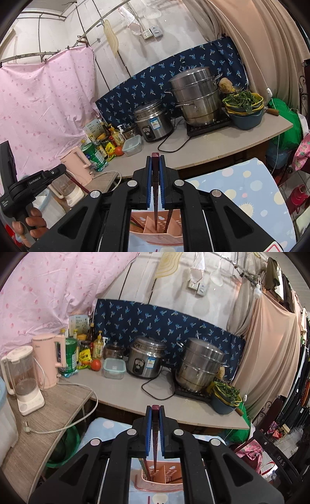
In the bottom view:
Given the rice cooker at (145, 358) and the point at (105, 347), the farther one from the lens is the point at (105, 347).
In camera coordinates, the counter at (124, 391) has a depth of 63.5 cm.
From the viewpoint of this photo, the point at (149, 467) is 25.4 cm away.
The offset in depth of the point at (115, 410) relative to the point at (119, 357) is -24.6 cm.
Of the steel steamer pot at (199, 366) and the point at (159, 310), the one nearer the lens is the steel steamer pot at (199, 366).
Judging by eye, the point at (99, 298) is 85.2 cm from the camera.
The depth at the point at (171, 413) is 59.4 cm.
